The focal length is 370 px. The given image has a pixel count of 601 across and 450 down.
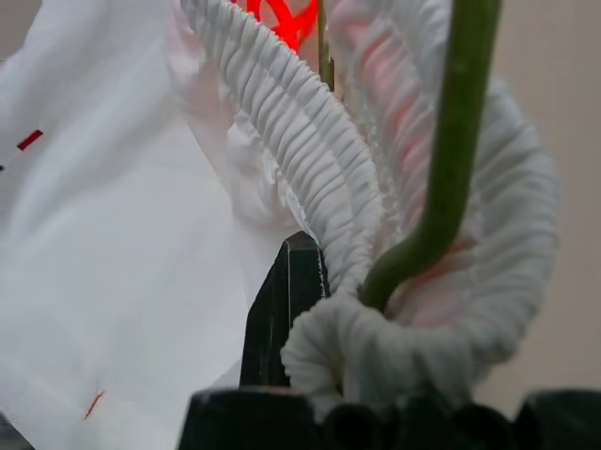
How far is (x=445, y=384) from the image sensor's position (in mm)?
77

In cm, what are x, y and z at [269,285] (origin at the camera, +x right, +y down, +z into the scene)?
(-0.6, 1.4, 8.6)

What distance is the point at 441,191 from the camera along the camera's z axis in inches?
4.08

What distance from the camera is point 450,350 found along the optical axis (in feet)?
0.263

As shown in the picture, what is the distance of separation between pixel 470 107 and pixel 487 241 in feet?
0.125

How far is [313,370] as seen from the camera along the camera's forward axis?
80mm

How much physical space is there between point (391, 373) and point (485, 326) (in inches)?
1.00

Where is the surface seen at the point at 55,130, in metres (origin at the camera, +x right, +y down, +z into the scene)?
(-0.158, -0.062, 0.241)

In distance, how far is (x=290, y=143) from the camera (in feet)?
0.318

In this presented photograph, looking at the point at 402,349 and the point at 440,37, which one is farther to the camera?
the point at 440,37

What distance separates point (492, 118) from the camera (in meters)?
0.107

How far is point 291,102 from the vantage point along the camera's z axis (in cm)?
9.5

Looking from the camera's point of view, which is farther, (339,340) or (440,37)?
(440,37)

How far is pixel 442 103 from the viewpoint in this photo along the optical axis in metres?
0.112

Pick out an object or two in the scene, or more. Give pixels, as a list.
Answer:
- wire bend [423, 244]

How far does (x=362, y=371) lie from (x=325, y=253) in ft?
0.091
